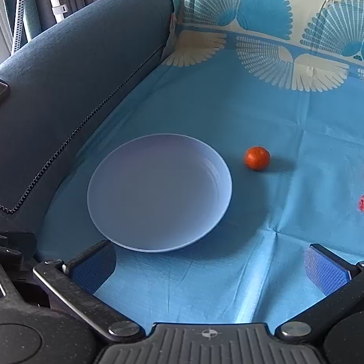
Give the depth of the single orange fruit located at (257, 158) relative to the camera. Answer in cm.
41 cm
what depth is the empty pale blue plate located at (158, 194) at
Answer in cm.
41 cm
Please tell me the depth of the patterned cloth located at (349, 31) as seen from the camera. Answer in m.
0.51 m
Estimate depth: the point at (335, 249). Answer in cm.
33 cm
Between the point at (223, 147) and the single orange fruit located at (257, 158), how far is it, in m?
0.07 m
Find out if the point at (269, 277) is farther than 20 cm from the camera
yes
